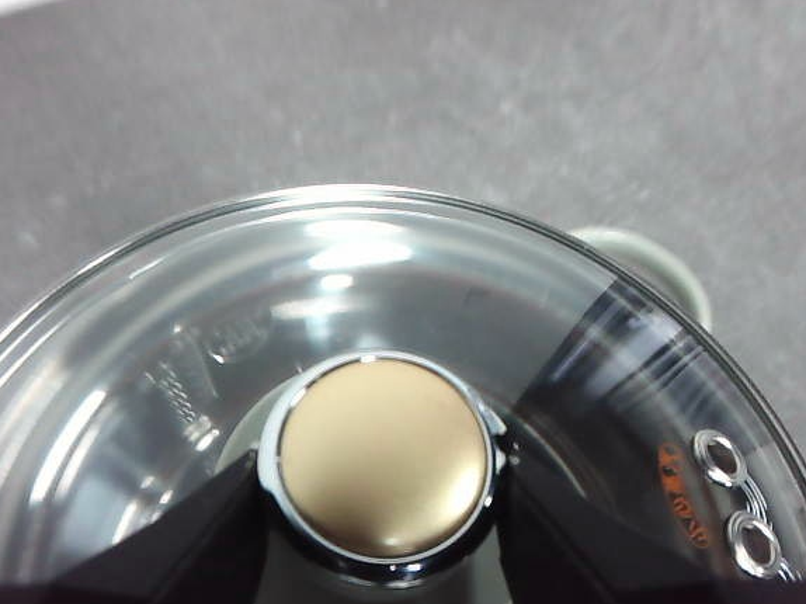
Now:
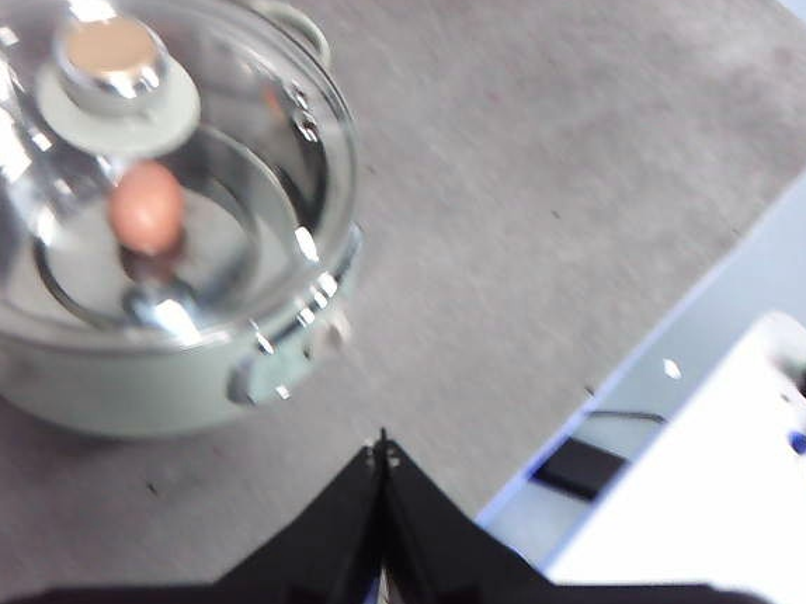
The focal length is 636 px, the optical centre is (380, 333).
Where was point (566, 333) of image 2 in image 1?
out of view
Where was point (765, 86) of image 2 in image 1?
out of view
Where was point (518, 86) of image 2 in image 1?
out of view
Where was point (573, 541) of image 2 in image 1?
out of view
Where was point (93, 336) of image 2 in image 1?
out of view
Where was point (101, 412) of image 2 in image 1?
out of view
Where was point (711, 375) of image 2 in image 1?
out of view
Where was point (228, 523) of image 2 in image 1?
out of view
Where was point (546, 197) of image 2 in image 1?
out of view
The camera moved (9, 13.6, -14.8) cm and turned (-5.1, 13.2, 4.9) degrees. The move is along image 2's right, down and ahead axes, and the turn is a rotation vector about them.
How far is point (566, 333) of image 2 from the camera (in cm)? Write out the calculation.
Match in image 1: out of view, so can't triangulate
Depth ≈ 51.3 cm
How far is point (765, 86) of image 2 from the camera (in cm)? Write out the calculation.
Match in image 1: out of view, so can't triangulate
Depth ≈ 70.9 cm
